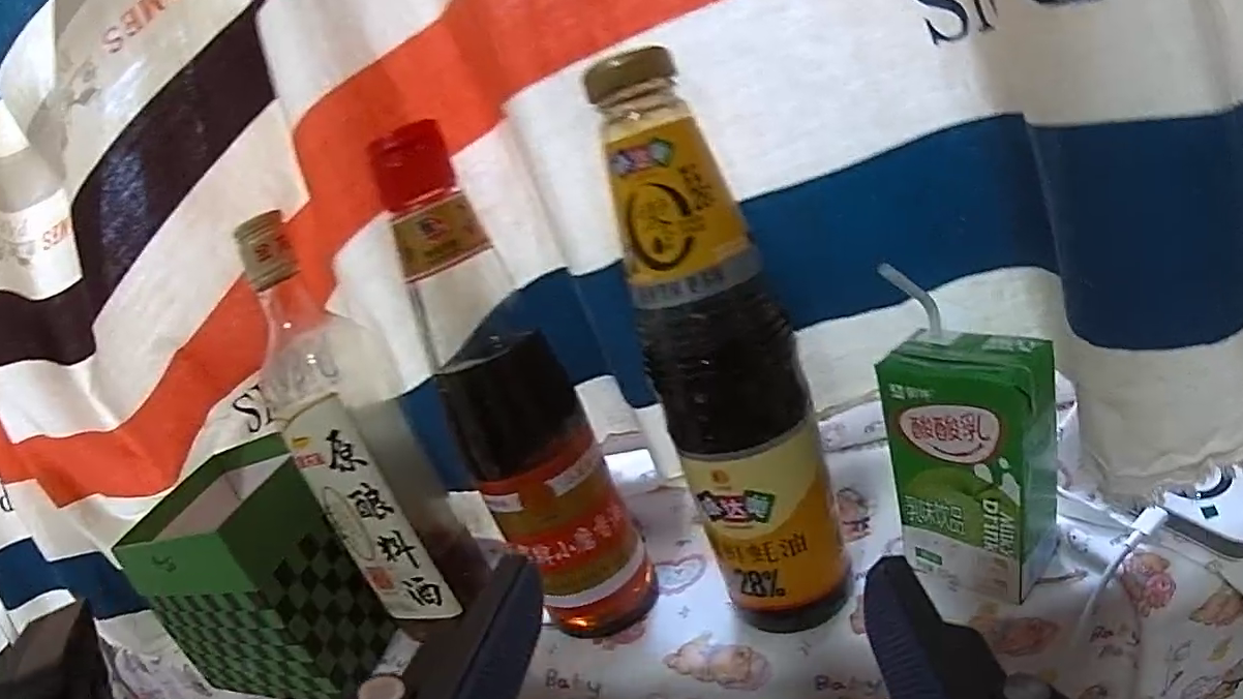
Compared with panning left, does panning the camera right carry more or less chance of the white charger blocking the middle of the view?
More.
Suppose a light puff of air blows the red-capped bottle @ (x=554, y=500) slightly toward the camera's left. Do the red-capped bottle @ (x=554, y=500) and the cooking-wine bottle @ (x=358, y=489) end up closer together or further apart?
Closer together.
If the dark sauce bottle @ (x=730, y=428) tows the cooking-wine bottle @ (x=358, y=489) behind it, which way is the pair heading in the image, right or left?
Right.
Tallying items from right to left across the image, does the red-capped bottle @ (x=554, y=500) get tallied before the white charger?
No.
